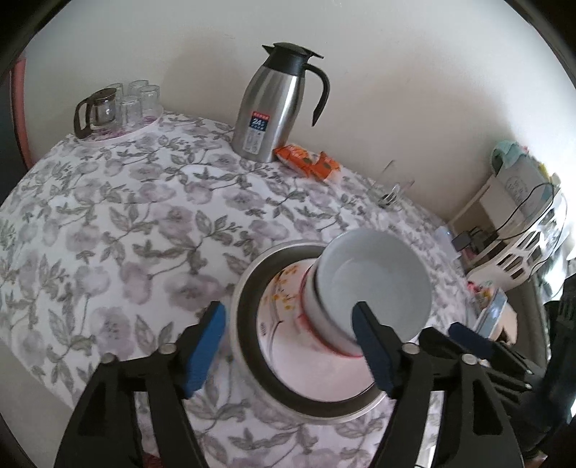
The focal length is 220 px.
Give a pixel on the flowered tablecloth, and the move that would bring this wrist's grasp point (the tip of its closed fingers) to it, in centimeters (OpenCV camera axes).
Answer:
[108, 234], offset (-27.3, -5.5, 12.6)

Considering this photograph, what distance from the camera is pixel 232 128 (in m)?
0.529

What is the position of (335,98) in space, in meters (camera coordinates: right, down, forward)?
(0.128, -0.395, 0.479)

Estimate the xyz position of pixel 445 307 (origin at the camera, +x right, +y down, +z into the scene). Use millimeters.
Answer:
(378, 144, 417)

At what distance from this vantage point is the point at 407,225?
54.5 cm

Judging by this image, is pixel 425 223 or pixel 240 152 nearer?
pixel 240 152

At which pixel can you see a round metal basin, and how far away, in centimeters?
(245, 324), 21.0 centimeters

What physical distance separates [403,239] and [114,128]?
0.773 m

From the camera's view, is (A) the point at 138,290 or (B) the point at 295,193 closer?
(A) the point at 138,290

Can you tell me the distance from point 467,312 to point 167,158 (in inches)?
32.90

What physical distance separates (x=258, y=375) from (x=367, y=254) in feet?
0.523

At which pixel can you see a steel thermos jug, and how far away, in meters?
(274, 108), 0.375 meters

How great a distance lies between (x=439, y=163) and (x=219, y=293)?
2.406 ft

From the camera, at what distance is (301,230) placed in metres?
0.394

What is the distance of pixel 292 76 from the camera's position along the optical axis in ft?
1.091

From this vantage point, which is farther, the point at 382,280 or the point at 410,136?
the point at 410,136

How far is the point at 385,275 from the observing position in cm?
20.4

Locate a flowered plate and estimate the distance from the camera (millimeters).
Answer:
(284, 299), 265 millimeters

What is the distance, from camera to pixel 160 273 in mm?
263

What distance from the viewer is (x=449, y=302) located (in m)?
0.435

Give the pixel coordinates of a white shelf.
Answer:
[522,234]

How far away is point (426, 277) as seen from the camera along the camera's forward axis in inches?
7.21
